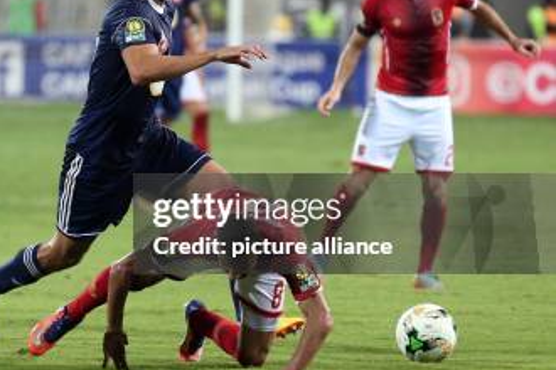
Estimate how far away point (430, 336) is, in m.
17.906
